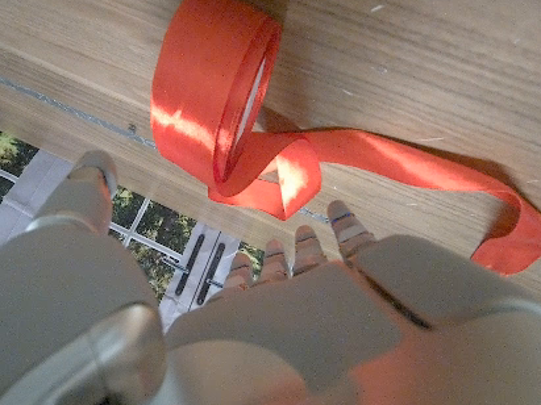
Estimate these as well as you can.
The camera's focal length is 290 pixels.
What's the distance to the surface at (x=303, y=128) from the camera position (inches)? 9.8 inches.
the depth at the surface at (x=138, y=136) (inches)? 14.0 inches.
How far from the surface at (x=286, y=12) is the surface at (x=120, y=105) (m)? 0.221 meters.
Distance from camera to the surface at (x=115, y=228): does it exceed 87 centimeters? No.
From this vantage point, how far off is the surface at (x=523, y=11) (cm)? 14.6 centimeters.
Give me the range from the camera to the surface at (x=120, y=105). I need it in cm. 30.4 centimeters.
